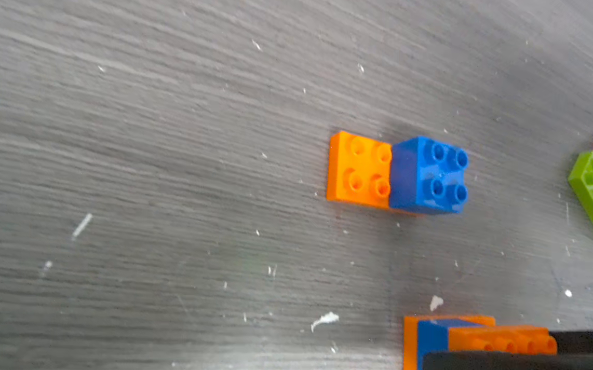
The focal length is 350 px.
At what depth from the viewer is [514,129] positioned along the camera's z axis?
0.265m

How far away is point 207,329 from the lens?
14.1 cm

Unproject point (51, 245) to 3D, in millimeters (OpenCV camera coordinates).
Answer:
(-89, 20, 119)

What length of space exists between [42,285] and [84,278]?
0.013 metres

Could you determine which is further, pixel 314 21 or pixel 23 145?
pixel 314 21

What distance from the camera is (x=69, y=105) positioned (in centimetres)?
12.9

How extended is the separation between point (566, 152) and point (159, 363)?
32.8cm

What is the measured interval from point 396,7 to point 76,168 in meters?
0.195

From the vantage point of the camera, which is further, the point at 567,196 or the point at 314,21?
the point at 567,196

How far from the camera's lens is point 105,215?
0.422 ft

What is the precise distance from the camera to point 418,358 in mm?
180

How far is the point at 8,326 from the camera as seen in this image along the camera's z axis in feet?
0.358

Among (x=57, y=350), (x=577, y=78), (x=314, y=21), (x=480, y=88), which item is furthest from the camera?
(x=577, y=78)

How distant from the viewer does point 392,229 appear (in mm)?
197

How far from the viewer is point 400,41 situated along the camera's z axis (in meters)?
0.220

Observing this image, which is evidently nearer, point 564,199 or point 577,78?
point 564,199

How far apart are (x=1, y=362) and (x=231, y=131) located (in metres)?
0.117

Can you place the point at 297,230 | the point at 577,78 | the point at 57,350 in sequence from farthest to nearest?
1. the point at 577,78
2. the point at 297,230
3. the point at 57,350

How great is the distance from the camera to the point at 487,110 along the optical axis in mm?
252

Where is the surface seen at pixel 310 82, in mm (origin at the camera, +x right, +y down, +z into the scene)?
(7, -48, 184)

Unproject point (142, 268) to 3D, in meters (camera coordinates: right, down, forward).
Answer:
(-0.061, 0.031, 0.132)

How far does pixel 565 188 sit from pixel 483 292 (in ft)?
0.411

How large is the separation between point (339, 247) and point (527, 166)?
176 millimetres
